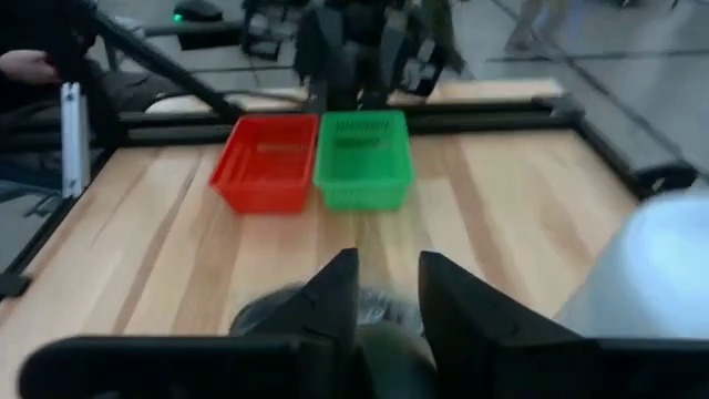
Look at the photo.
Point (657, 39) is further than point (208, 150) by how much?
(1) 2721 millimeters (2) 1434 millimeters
1

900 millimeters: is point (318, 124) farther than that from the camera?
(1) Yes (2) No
2

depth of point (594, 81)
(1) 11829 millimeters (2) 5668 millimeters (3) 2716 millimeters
3

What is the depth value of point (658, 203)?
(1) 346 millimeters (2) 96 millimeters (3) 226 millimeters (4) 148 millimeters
4

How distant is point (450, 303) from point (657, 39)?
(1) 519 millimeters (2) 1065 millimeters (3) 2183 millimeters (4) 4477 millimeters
4

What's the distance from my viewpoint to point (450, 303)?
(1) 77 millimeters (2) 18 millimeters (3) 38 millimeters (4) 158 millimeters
1

